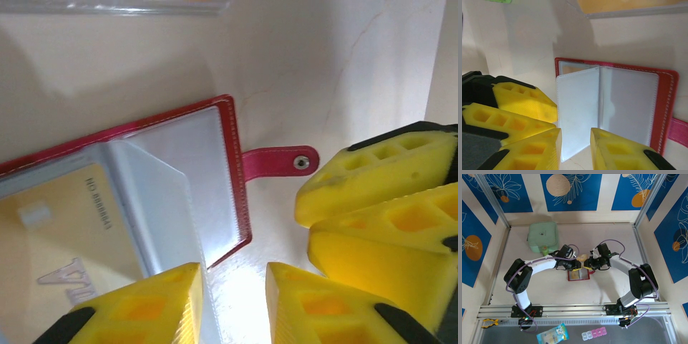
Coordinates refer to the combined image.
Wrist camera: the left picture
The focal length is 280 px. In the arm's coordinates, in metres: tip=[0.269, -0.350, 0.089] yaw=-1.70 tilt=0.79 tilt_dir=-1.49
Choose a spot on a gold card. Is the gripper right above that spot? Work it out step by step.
Gold card: at (57, 237)
Going straight down, the gripper lands at: (148, 221)
Error right in the image ≈ -0.038 m
Error up in the image ≈ 0.007 m (as if seen from straight overhead; perspective puts the point's pixel below the landing spot)
Image right, in the arm's axes = (cos(yaw), sin(yaw)) = (cos(-1.70), sin(-1.70)) = (-0.129, -0.992)
Image up, in the arm's axes = (-sin(yaw), cos(yaw)) = (0.992, -0.129)
Move = error right × image right + error up × image up = -0.038 × (-0.129, -0.992) + 0.007 × (0.992, -0.129) = (0.012, 0.037) m
Target = tip + move = (0.269, -0.350) + (0.012, 0.037) = (0.281, -0.313) m
Distance to move = √(0.012² + 0.037²) = 0.039 m
Lined up (within 0.02 m)? 0.039 ≥ 0.02, so no
